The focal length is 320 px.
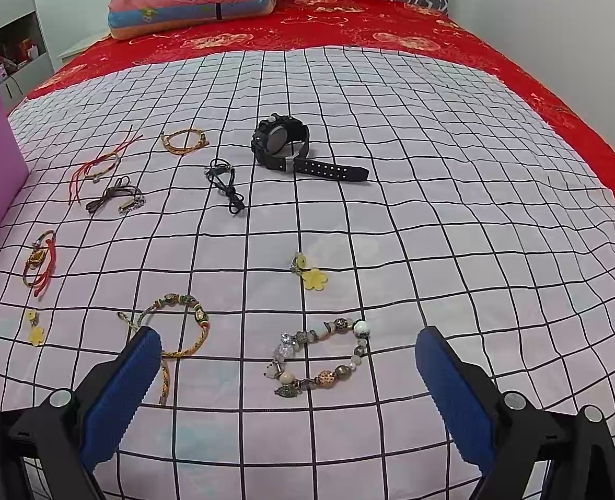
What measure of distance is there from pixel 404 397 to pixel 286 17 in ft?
4.128

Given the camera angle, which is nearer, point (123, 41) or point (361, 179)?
point (361, 179)

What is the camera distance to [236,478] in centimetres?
16.6

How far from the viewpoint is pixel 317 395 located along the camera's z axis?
20.5cm

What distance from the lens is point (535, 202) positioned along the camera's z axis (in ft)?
1.084

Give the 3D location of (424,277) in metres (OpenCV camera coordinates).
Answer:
(0.100, 0.024, 0.262)

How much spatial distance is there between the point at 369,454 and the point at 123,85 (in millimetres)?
755

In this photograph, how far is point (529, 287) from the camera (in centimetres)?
25.6

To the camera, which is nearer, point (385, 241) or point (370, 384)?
point (370, 384)

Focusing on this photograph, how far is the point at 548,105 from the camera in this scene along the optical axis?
0.580 m

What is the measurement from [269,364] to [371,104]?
425mm

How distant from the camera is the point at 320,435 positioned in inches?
7.36

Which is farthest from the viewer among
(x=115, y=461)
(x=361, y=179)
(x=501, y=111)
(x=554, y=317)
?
(x=501, y=111)

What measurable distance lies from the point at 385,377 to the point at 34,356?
299 millimetres

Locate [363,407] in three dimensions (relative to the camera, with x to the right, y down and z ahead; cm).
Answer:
(3.9, 10.8, 20.0)

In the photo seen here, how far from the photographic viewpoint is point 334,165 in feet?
1.090

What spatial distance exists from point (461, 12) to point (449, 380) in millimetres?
2148

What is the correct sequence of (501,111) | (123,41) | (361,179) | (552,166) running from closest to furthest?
(361,179) < (552,166) < (501,111) < (123,41)

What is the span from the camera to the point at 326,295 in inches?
10.07

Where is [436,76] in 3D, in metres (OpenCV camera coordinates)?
(0.288, -0.379, 0.590)

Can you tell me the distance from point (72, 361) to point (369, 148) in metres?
0.396

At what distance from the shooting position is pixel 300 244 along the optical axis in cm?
28.4
